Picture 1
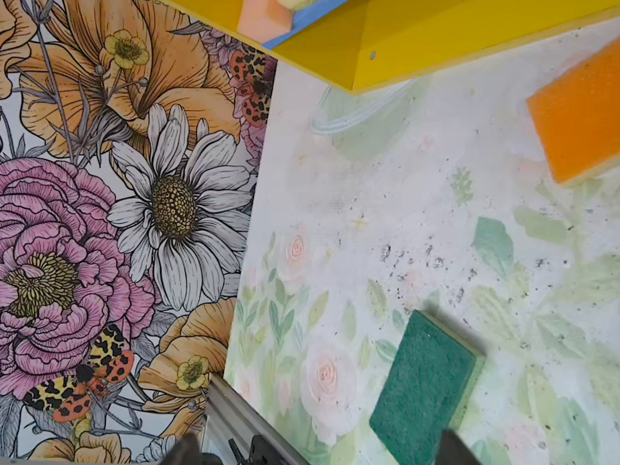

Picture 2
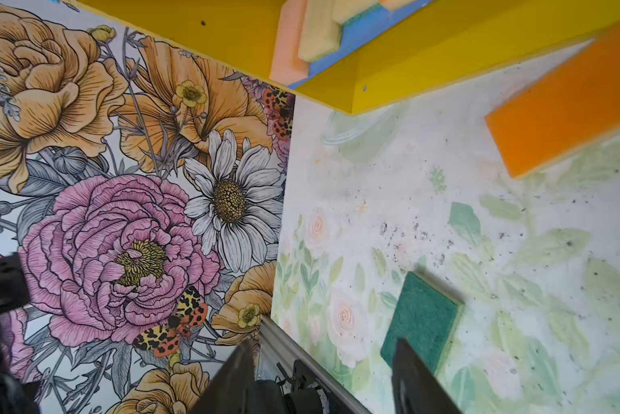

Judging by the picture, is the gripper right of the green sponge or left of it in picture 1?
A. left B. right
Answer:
A
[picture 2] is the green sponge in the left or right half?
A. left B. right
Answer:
B
